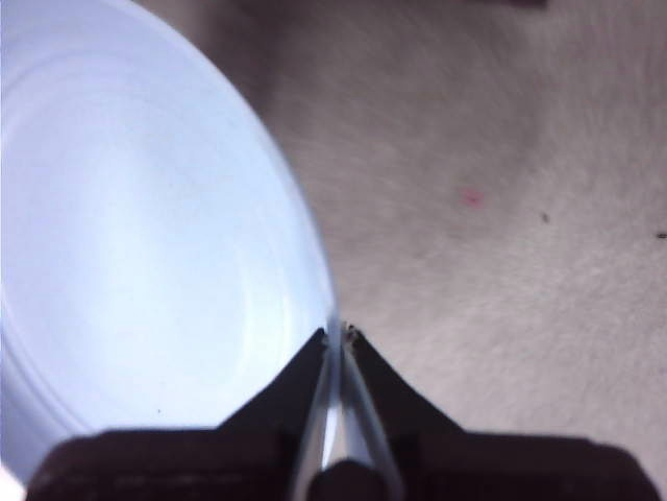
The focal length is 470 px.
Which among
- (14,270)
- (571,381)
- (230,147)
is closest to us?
(230,147)

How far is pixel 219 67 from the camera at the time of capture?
0.914ft

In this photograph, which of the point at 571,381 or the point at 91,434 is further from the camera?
the point at 571,381

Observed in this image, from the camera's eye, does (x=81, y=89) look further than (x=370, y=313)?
No

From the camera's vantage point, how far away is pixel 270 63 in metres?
0.269

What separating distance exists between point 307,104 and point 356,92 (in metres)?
0.029

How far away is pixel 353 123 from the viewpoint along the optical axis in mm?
262

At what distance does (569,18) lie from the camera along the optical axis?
22.4 cm

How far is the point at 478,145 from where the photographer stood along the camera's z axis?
0.246 meters

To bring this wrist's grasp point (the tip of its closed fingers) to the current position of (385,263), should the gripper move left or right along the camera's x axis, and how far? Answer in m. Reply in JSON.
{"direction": "right", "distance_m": 0.025}

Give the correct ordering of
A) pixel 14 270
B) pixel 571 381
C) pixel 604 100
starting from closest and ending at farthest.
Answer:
pixel 14 270 < pixel 604 100 < pixel 571 381

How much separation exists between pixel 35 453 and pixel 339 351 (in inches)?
6.37

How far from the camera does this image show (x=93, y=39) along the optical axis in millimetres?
155

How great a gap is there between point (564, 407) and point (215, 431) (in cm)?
25.0

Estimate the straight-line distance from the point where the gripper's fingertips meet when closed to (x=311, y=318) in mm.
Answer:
31

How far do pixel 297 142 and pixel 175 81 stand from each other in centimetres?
12.2

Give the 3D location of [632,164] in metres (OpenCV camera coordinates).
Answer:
(0.140, -0.041, 0.228)

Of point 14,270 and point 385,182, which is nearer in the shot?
point 14,270

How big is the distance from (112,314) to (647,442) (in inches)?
10.67

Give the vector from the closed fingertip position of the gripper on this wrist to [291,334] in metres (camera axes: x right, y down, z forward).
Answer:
(-0.018, 0.004, 0.032)

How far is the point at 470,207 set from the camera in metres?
0.253

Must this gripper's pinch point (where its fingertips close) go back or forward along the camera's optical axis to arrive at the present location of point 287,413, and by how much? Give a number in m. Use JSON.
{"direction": "back", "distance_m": 0.049}

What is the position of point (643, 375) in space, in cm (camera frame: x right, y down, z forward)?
(15.6, 6.5, 24.3)

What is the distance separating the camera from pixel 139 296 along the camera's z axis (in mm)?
182

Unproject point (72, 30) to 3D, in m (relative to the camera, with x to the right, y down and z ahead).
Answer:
(-0.089, -0.072, 0.156)

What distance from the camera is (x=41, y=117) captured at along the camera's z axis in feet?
0.560

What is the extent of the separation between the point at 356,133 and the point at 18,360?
19.5 centimetres
